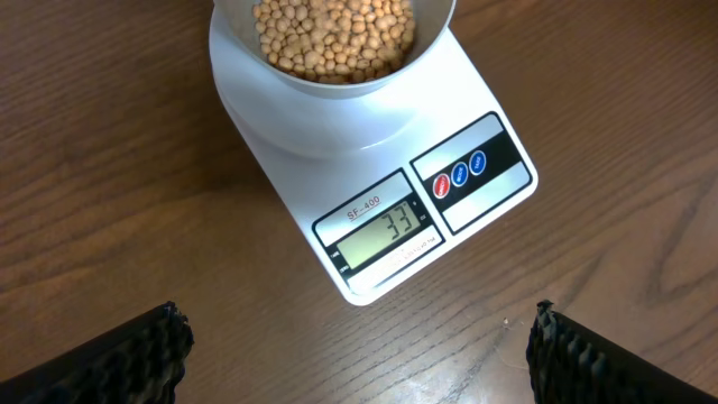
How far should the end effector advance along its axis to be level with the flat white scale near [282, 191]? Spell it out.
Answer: Thirteen centimetres
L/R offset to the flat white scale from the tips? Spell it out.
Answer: Left five centimetres
